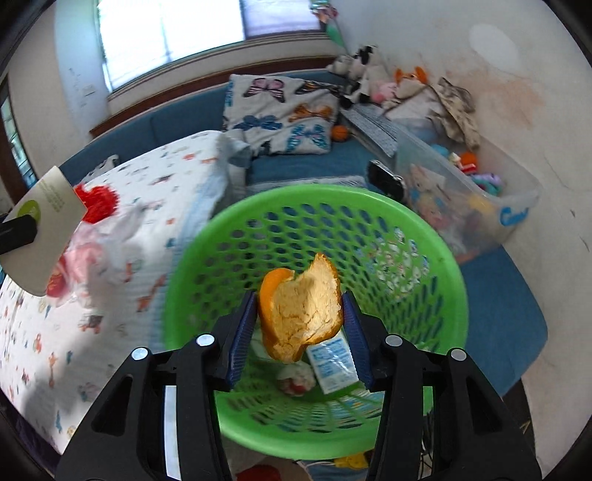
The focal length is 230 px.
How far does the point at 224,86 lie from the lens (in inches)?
39.42

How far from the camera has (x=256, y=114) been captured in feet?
3.261

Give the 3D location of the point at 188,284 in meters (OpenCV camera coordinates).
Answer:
(-0.107, 0.045, 0.202)

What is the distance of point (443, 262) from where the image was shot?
181 mm

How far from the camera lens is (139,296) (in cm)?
19.0

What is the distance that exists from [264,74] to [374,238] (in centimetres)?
146.1

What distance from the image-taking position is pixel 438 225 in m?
0.524

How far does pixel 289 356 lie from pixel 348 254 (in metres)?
0.227

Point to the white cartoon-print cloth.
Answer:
[121, 315]

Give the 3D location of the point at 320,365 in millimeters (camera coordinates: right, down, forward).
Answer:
(34, 194, 311)

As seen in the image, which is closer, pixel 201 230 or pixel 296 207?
pixel 201 230

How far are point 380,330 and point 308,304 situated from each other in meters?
0.041

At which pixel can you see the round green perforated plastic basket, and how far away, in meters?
(222, 236), 0.245 meters

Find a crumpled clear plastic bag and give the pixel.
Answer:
[100, 236]

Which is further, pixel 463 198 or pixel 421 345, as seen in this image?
pixel 463 198

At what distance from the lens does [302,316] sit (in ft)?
0.358

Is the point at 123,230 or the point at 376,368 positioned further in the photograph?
the point at 123,230

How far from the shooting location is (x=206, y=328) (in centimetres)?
21.0

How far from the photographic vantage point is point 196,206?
0.930 ft

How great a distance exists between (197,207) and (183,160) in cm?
20.3
